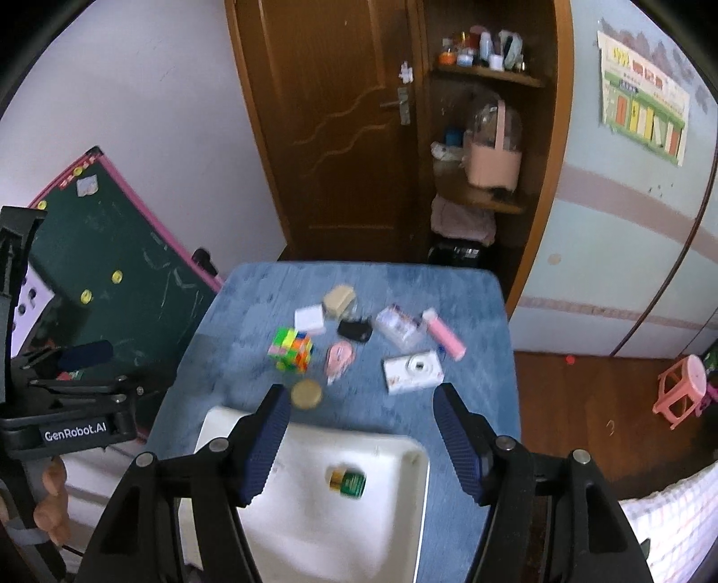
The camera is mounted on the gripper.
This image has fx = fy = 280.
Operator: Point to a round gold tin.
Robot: <306, 393>
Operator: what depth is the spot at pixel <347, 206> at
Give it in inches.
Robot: ~58.1 inches
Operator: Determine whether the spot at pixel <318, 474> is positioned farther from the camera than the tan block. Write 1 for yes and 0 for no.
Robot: 0
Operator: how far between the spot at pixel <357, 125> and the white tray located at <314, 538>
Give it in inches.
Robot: ~57.5 inches
